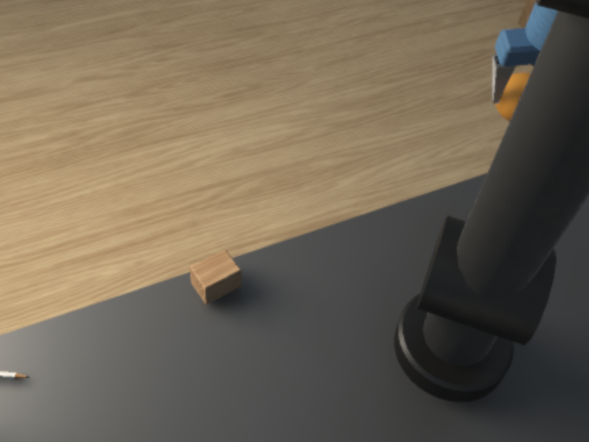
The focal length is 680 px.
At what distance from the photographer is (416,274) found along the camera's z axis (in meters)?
0.85

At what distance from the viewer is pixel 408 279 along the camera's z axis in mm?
849

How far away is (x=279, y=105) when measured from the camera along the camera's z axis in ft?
7.77

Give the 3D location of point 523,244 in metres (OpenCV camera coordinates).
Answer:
(0.185, 0.018, 0.548)

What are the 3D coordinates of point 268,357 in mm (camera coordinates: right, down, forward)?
(-28, 151, 771)

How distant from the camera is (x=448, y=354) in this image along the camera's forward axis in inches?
28.76

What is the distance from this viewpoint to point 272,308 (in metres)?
0.81

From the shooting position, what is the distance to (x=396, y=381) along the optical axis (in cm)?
76.2

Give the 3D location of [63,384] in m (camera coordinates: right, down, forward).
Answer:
(-0.244, 0.172, 0.735)

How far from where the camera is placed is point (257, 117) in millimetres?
2321

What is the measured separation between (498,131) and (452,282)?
185.1cm

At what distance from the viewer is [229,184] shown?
83.58 inches

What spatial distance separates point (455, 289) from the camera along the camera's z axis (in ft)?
2.09
